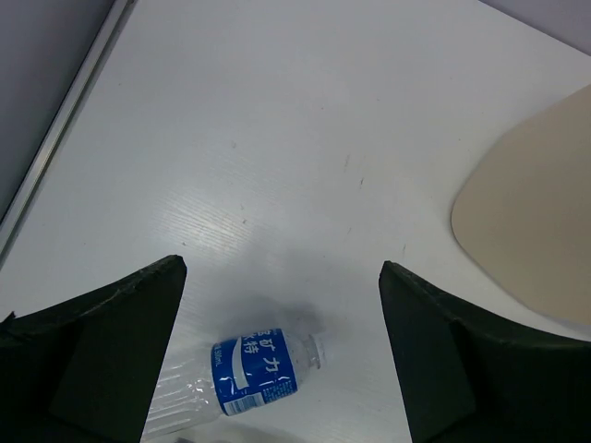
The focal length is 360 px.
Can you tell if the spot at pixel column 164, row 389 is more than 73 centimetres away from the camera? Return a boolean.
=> False
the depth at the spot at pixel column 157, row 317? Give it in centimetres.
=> 12.3 centimetres
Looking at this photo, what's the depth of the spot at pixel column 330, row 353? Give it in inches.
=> 14.7 inches
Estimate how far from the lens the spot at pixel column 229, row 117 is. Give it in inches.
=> 14.9 inches
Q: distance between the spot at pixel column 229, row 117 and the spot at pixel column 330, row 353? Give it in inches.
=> 10.5 inches
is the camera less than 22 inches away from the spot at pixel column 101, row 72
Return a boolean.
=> True
